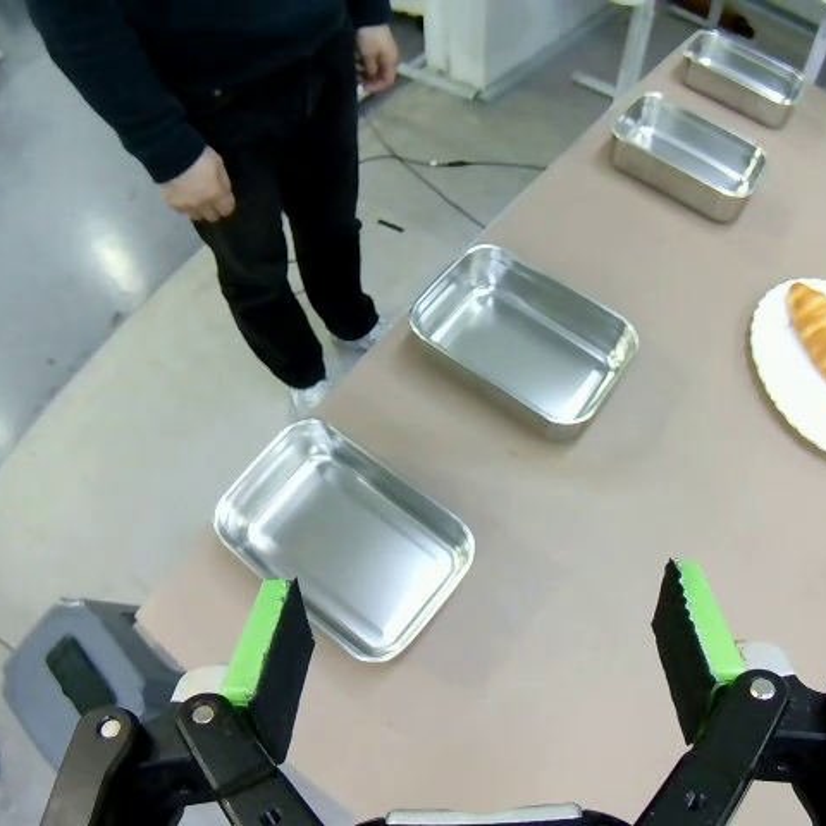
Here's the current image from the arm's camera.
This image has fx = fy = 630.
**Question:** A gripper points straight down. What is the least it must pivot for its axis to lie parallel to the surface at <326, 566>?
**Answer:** 89 deg

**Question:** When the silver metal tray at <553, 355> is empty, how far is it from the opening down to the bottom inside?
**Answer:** 5.1 cm

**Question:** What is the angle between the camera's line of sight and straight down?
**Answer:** 26 deg

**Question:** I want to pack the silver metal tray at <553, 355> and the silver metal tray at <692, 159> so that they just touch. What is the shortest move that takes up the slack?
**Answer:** 21.9 cm

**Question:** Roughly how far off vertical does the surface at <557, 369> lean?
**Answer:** 89 deg

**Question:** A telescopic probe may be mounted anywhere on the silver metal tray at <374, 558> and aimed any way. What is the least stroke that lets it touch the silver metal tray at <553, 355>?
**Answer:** 10.1 cm

